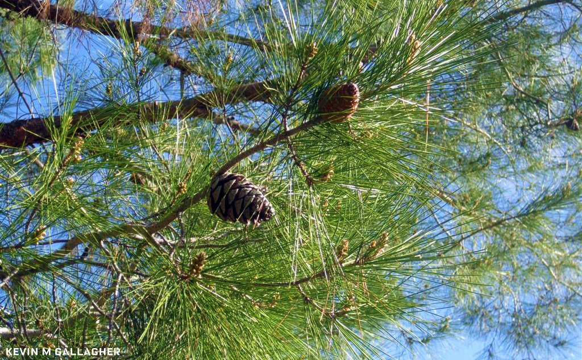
the pine cone at (238, 199) tip-to-tip length - 8 centimetres
the pine cone at (238, 199) - width - 5 centimetres
